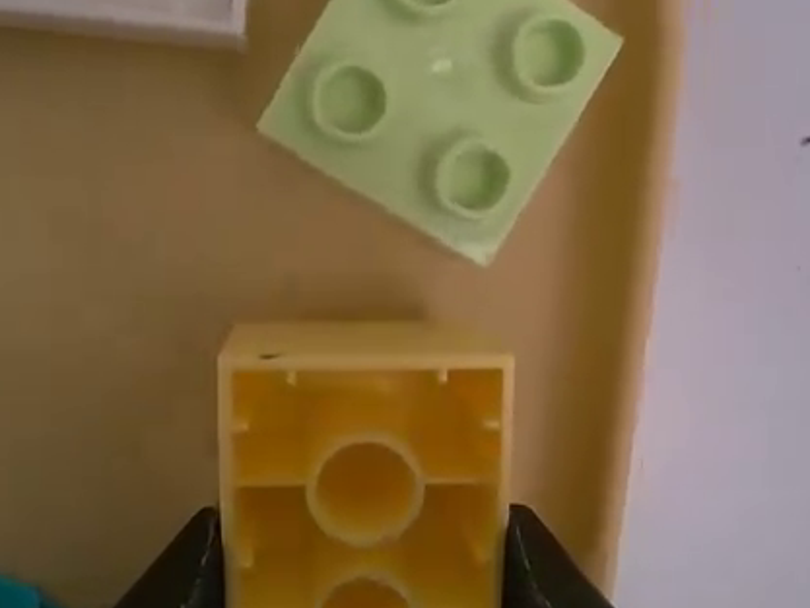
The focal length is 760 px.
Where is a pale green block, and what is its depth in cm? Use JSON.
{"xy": [443, 76], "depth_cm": 8.8}
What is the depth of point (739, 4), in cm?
11.1
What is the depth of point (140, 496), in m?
0.108
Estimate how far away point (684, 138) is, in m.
0.113
